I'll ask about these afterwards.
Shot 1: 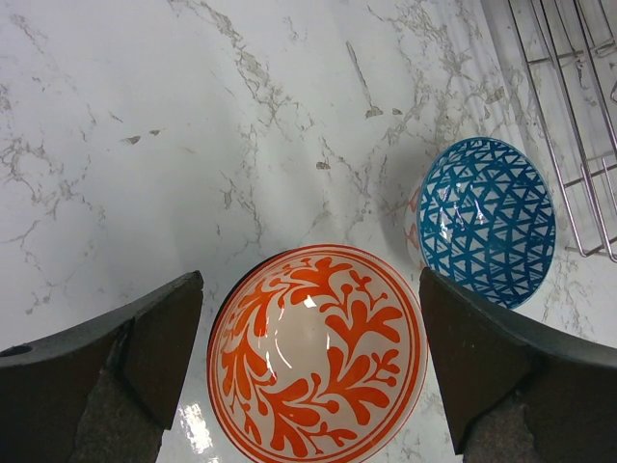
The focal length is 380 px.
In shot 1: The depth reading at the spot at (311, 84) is 10.9 inches.
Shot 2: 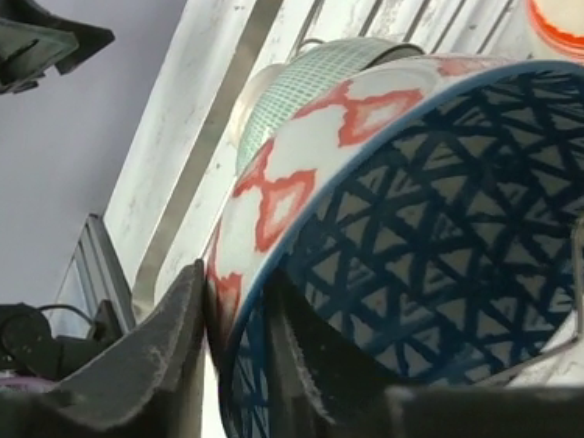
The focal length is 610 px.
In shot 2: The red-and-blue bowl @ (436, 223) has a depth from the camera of 7.7 inches.
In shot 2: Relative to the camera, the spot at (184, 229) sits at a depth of 23.3 inches.
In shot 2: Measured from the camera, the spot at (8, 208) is 33.2 inches away.
